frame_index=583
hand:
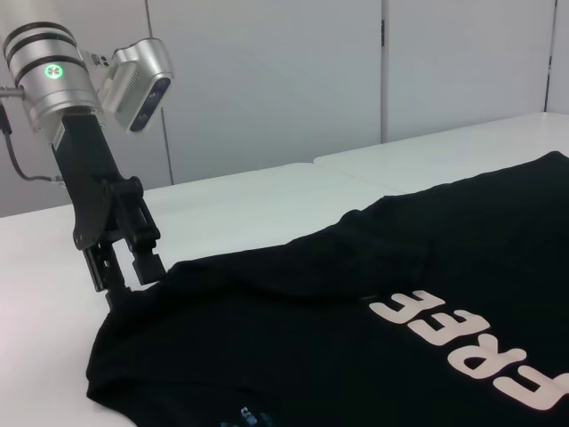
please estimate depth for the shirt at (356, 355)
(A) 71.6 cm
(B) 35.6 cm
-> B
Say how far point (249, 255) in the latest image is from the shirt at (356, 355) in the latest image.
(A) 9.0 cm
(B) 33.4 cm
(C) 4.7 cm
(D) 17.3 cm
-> D
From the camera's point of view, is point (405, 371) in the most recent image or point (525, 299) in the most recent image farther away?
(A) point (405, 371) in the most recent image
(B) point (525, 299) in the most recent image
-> B
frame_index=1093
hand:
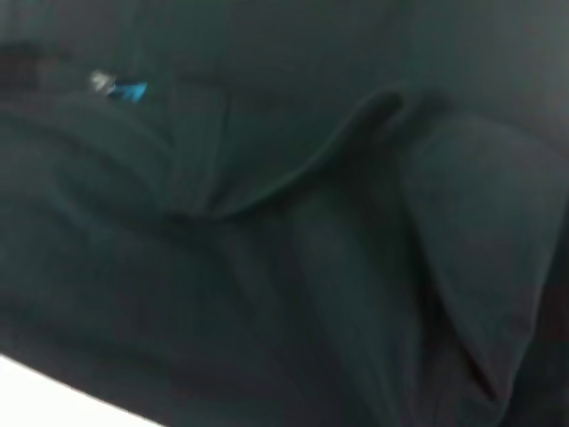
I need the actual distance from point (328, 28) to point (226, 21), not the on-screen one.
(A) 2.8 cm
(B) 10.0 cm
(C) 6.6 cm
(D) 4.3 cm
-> C
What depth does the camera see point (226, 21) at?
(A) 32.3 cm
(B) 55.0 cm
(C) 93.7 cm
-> A
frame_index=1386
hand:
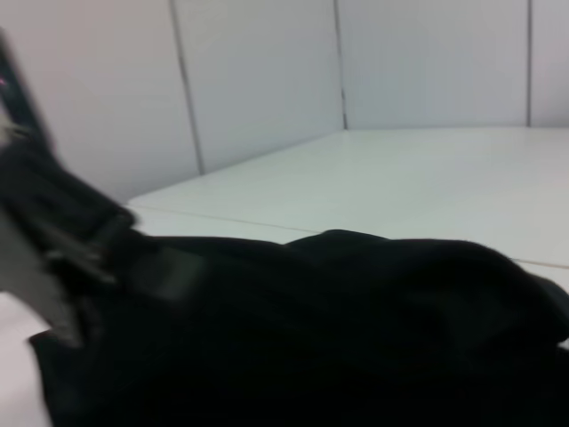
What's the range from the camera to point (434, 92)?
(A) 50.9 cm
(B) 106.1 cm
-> B
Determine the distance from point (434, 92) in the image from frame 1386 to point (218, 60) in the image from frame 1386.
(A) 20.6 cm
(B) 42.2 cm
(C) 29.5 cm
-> B
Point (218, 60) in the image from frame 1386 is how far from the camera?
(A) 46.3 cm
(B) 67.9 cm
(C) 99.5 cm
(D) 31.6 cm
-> C
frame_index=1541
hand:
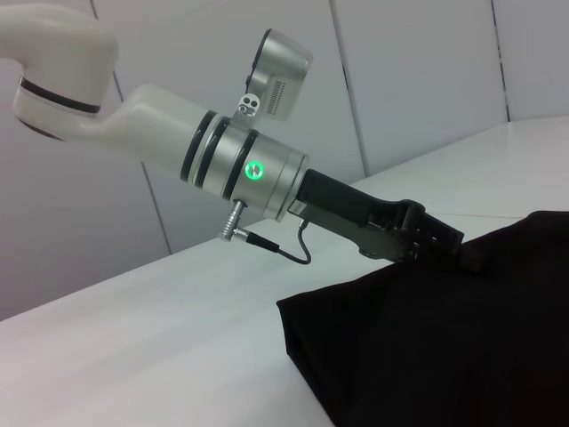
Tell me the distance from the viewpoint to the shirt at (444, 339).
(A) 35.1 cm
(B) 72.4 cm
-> A
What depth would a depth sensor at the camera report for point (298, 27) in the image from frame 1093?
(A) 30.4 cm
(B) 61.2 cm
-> A
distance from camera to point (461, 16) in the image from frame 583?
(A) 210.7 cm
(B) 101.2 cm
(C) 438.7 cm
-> B
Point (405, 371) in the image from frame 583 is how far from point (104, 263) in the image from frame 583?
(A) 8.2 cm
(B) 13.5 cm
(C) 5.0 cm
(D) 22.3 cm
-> D
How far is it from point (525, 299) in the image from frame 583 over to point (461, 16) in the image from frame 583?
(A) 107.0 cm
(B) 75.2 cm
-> B
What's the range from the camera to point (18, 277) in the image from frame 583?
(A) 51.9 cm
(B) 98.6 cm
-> A
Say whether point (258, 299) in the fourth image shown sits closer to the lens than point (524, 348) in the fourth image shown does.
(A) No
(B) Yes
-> A
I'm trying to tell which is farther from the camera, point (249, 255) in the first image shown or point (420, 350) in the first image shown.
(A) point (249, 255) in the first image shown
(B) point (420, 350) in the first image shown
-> A
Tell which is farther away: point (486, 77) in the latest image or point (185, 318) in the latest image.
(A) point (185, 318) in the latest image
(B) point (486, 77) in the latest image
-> B
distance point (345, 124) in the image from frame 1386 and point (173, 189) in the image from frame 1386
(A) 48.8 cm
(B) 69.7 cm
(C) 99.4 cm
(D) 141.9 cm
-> A
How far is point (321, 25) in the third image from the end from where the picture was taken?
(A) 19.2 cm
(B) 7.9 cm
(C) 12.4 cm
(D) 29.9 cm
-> D
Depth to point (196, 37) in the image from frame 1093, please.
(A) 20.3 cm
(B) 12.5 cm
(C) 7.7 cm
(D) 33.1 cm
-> D
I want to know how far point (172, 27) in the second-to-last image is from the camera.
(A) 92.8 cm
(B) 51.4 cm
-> A
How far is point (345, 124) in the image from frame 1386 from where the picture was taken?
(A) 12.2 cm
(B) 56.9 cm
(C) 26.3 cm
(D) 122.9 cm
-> D
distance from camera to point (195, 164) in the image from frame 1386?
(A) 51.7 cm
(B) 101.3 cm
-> B
